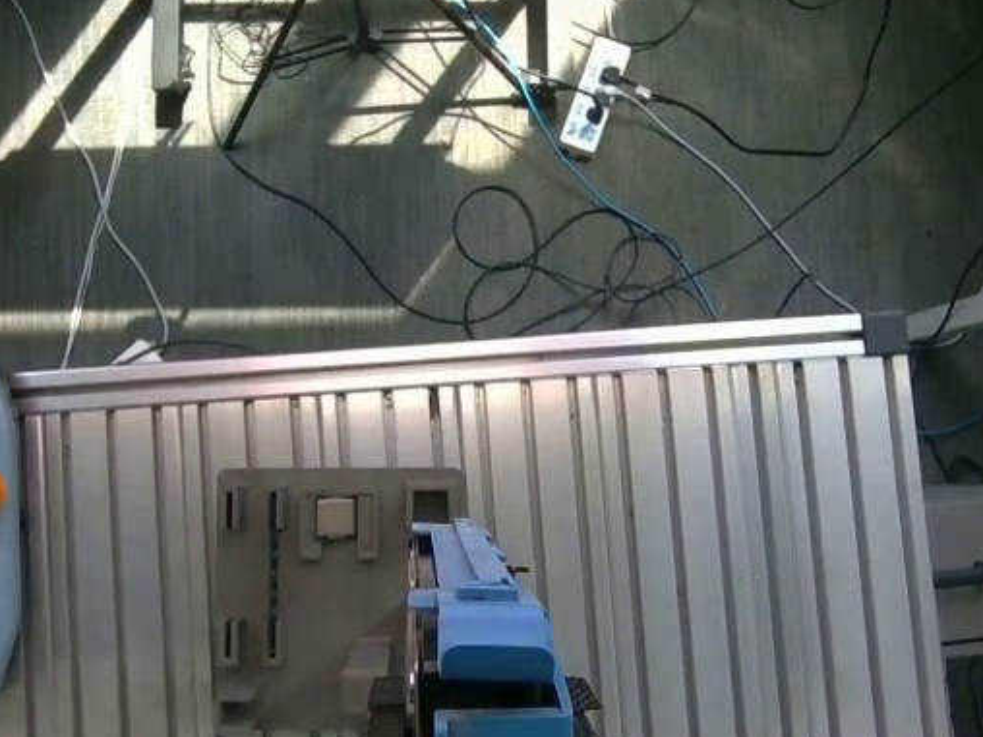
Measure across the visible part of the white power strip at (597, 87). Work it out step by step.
Physical size ~ 24.2 cm
Endpoints: (575, 152), (614, 41)
Size in the image = sqrt((614 - 575)**2 + (152 - 41)**2) = 118 px
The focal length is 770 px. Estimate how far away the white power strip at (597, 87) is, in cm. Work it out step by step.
Depth = focal length * physical size / size in the image = 770 * 24.2 / 118 = 157.9 cm
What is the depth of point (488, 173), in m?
1.54
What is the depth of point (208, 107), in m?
1.55
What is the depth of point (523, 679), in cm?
12.4
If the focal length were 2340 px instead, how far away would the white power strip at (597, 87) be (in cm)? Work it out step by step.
Depth = focal length * physical size / size in the image = 2340 * 24.2 / 118 = 479.9 cm
